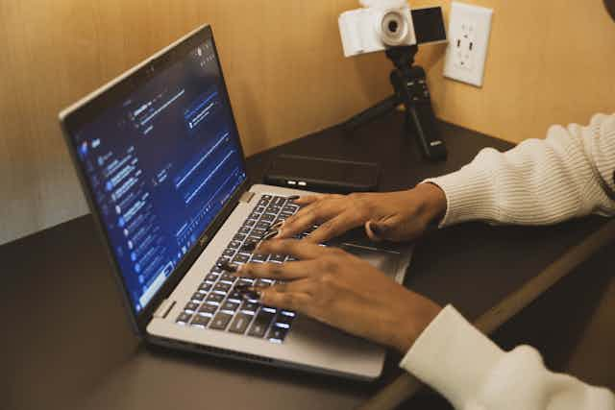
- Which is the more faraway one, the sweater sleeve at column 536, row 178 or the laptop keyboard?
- the sweater sleeve
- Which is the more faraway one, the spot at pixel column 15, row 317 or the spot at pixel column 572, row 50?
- the spot at pixel column 572, row 50
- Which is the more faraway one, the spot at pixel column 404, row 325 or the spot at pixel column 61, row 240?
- the spot at pixel column 61, row 240
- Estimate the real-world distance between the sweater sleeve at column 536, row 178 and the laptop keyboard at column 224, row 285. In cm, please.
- 43.8 centimeters
